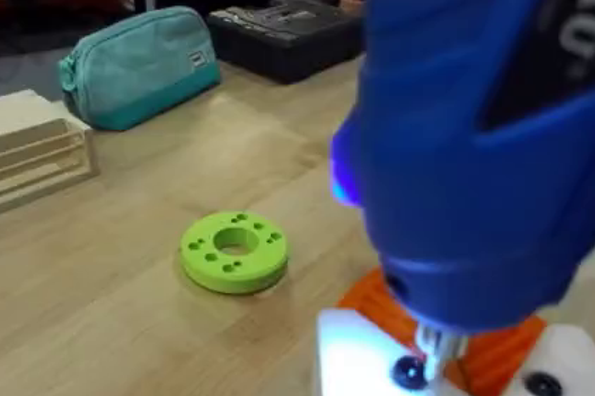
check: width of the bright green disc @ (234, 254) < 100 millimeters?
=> yes
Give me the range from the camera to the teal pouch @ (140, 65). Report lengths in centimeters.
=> 59.2 centimeters
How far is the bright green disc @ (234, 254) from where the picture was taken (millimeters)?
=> 436 millimeters
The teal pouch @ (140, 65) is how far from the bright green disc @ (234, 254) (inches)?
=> 11.7 inches
